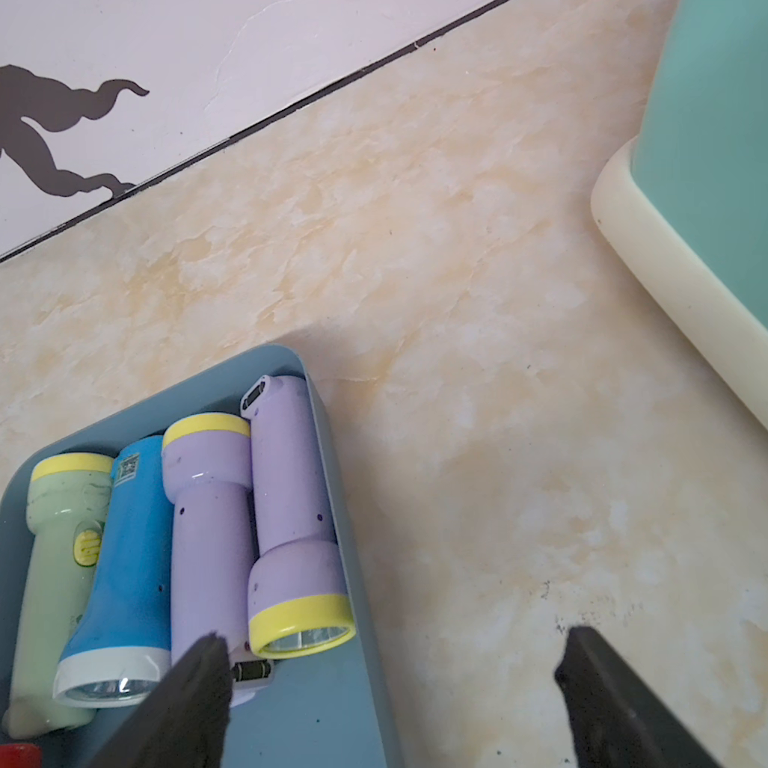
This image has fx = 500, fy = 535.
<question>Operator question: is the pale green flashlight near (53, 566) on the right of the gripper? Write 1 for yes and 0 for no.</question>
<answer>0</answer>
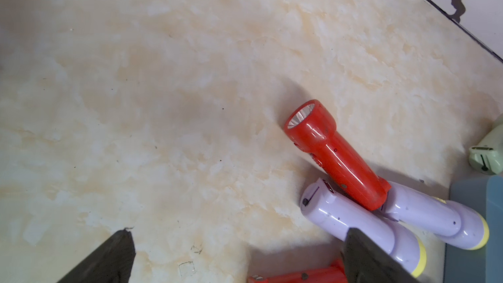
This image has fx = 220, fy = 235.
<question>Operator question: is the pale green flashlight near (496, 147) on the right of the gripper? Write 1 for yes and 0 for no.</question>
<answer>1</answer>
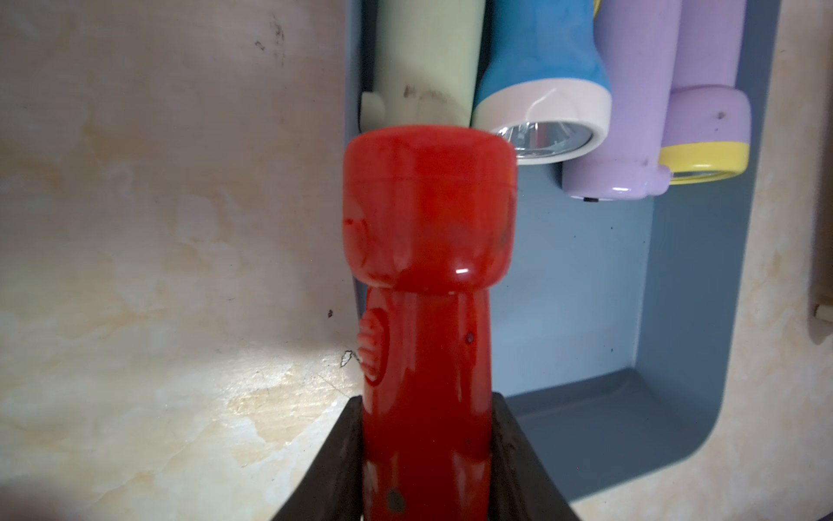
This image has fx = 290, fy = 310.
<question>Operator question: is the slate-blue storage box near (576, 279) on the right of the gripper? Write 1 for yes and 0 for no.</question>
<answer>1</answer>
